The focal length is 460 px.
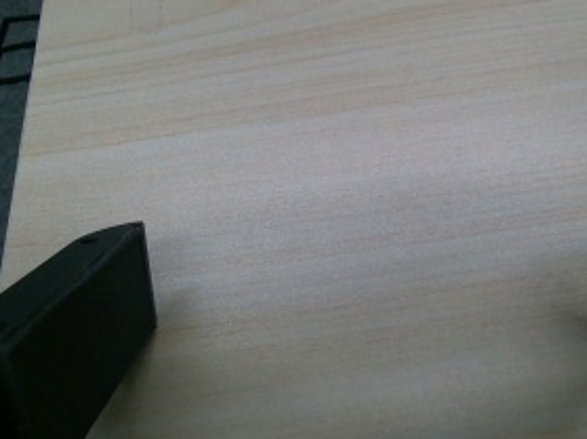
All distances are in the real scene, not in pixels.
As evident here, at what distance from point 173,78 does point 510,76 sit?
0.096 metres

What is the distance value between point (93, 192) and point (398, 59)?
0.091m

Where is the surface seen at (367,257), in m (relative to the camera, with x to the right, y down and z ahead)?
(0.018, 0.009, 0.108)

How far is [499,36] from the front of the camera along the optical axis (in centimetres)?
13.2

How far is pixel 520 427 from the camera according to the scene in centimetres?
9.0

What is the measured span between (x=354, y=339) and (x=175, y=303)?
0.042 m

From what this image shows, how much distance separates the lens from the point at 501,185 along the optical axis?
112 millimetres

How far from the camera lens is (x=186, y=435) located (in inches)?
3.76

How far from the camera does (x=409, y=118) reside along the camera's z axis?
0.122 m

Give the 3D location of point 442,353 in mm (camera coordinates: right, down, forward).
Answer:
(33, 29, 97)

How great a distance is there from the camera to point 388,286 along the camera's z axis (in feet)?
0.342

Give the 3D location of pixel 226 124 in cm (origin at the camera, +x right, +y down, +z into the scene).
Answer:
(-1.8, -2.5, 12.5)

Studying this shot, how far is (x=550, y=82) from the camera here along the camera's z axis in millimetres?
124

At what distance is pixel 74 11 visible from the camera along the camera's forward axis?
0.147m

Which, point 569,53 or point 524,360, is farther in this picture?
point 569,53

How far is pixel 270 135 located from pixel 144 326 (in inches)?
2.35

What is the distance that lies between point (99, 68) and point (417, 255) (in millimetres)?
104

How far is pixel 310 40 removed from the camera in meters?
0.135

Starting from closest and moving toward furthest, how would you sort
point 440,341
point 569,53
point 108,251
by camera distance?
point 108,251
point 440,341
point 569,53

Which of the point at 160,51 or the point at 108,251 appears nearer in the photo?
the point at 108,251

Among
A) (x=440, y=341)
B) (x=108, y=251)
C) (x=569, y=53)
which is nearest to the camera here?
(x=108, y=251)

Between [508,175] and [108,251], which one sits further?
[508,175]
